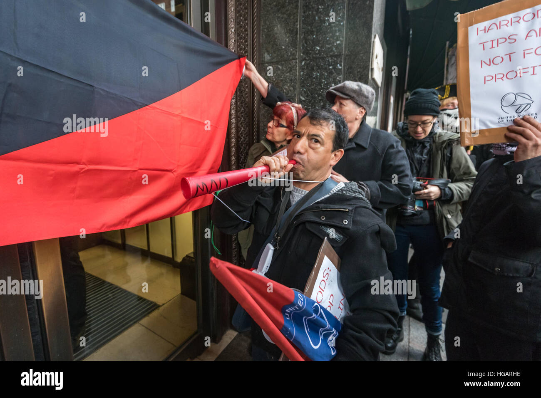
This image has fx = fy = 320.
Input: The camera seen at (421, 203): how long?
A) 27 centimeters B) 14 centimeters
Output: A
Input: Measure the width of the camera seen at (421, 203) from the image.
A) 21 centimeters B) 10 centimeters C) 15 centimeters D) 7 centimeters
Output: C
Input: Does the black shoe seen at (395, 337) fit in 4 centimeters of space side to side?
A) Yes B) No
Output: B
